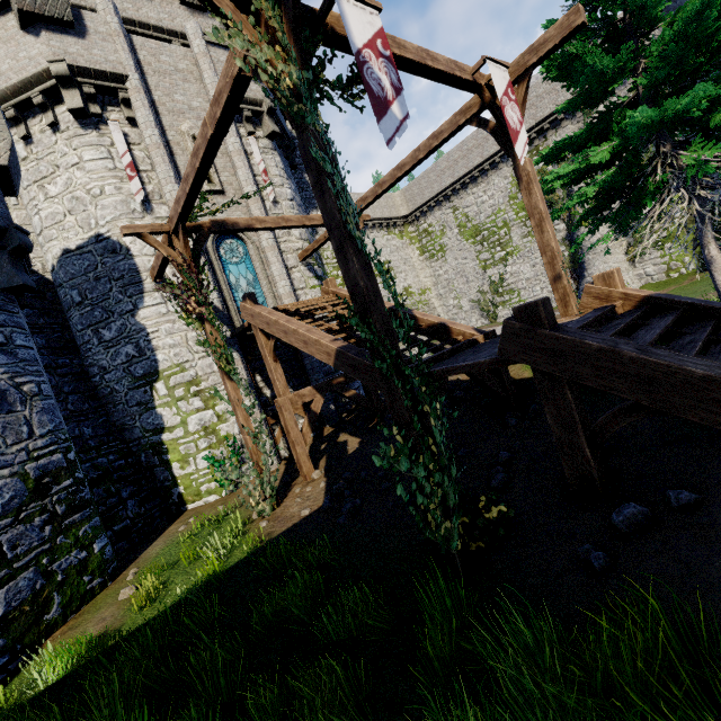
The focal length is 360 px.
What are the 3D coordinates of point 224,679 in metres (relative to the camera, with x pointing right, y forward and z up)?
(-1.65, 4.38, -3.88)

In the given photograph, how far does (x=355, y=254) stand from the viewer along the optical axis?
4.45m

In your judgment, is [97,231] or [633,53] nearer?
[633,53]

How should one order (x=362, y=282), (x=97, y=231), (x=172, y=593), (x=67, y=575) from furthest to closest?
(x=97, y=231)
(x=67, y=575)
(x=172, y=593)
(x=362, y=282)

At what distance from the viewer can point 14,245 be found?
8.23 metres

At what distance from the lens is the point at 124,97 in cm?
1213

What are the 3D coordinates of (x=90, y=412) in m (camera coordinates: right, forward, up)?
(-8.78, 11.73, -1.70)

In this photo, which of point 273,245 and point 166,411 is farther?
point 273,245

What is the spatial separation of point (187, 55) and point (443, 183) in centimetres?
2435

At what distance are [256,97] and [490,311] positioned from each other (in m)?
25.6

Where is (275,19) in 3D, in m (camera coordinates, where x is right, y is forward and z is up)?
(-1.00, 4.25, 4.01)

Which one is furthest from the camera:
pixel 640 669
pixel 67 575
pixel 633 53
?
pixel 633 53

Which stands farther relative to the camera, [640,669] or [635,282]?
[635,282]

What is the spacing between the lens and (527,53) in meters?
7.33

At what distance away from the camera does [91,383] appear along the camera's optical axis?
40.2 ft

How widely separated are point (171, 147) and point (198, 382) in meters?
8.64

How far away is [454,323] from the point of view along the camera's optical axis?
30.0 ft

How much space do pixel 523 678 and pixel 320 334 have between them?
6.90 metres

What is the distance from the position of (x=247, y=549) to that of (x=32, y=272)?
42.0 ft

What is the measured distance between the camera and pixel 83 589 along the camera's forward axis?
25.3ft

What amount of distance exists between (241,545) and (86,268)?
34.1 feet

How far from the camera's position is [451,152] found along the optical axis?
104ft

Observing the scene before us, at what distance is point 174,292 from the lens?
8.73 metres
